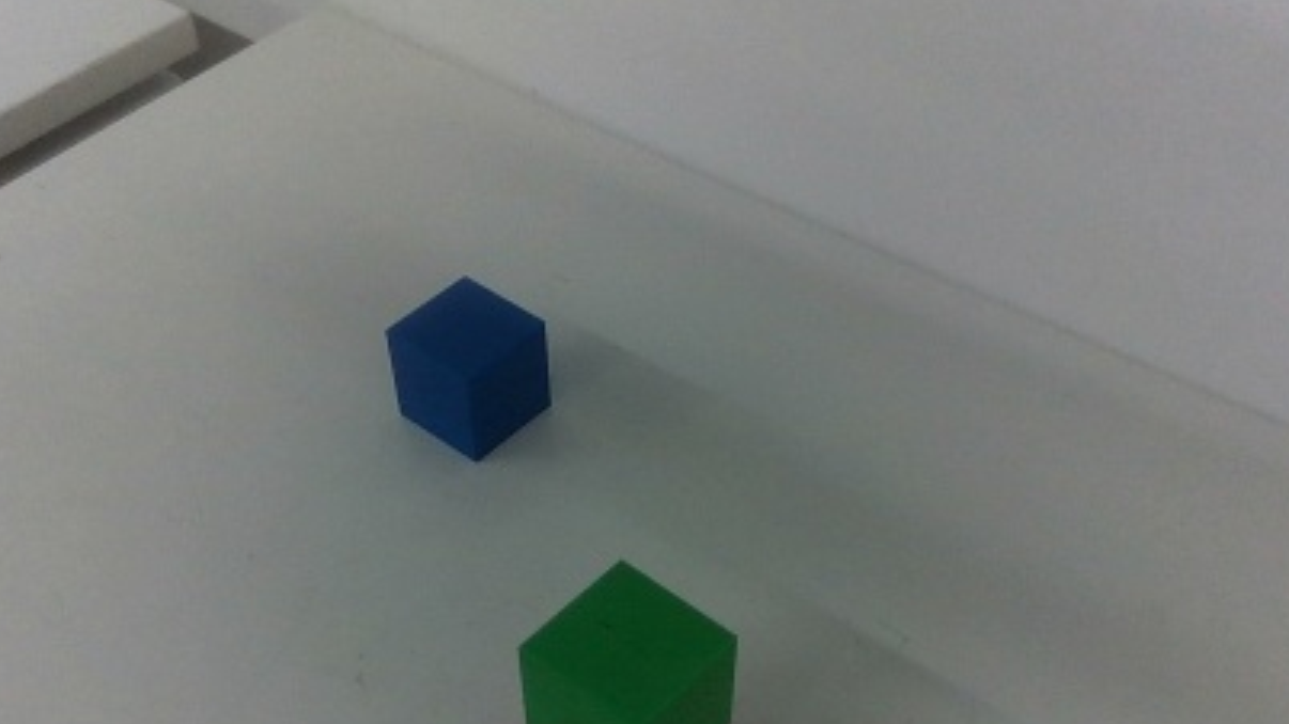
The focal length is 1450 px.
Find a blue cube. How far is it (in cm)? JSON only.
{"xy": [469, 357], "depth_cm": 61.7}
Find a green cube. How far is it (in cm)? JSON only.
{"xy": [626, 661], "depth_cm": 45.0}
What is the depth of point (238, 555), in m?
0.609
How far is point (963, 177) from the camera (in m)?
0.683
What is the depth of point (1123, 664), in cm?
58.0
